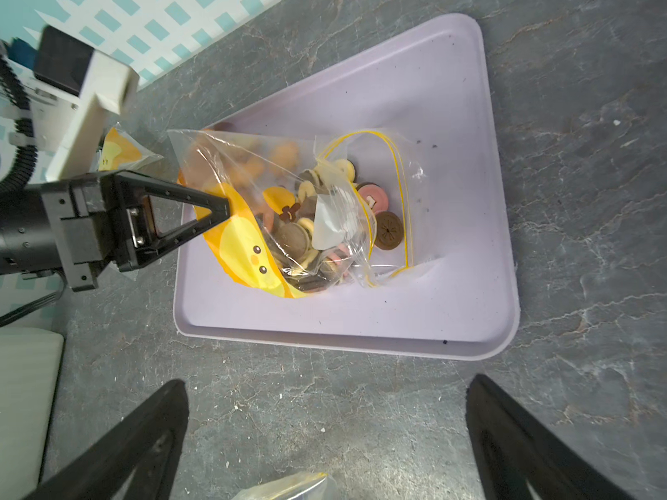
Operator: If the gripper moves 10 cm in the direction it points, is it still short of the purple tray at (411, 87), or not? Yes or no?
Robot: yes
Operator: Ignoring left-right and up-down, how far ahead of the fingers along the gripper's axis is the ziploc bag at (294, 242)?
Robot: To be level with the ziploc bag at (294, 242), the gripper must still advance 13.9 cm.
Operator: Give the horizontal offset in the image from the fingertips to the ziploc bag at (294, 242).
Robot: In the left-right direction, the ziploc bag at (294, 242) is displaced from the claw by 2.4 cm to the left.
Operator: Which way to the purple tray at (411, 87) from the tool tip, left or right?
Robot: With the gripper as reference, the purple tray at (411, 87) sits to the right.
